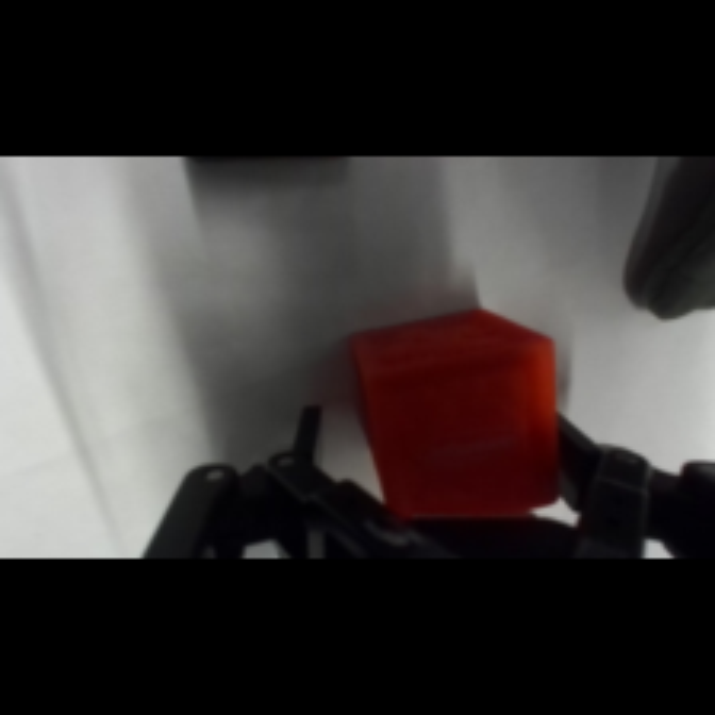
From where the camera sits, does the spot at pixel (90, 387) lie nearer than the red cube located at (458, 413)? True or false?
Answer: False.
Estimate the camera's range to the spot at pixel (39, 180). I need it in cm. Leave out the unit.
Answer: 12.5
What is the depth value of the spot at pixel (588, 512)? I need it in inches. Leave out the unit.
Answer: 3.2
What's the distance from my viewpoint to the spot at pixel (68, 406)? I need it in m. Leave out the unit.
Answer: 0.146
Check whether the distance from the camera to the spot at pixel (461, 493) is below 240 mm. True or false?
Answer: True.
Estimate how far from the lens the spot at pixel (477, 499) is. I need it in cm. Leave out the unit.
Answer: 11.9
